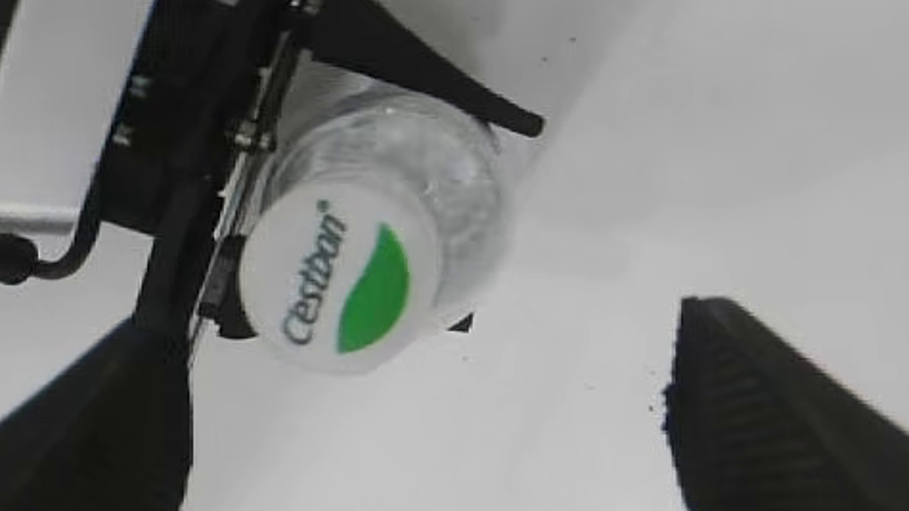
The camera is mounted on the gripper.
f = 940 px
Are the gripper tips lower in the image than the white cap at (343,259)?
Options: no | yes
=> yes
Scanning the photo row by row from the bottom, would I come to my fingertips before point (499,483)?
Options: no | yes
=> no
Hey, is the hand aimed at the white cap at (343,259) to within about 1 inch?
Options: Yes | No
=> Yes
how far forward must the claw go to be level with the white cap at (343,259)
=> 2.5 centimetres
